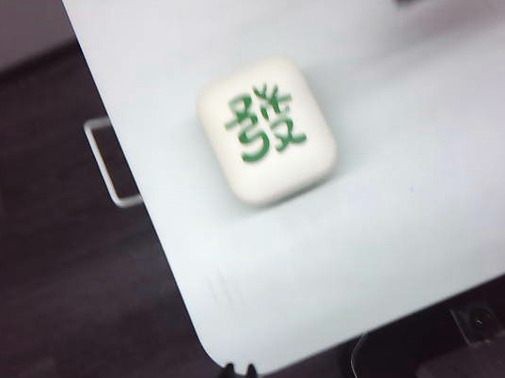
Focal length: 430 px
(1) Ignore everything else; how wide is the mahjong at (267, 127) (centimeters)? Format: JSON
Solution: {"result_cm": 8.3}
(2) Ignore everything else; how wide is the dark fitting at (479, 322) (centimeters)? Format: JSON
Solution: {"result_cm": 7.0}
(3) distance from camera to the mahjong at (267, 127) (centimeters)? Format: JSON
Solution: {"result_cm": 30.3}
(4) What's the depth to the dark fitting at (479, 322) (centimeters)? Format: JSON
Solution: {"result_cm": 81.7}
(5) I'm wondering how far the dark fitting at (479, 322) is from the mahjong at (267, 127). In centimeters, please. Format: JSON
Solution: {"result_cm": 70.0}
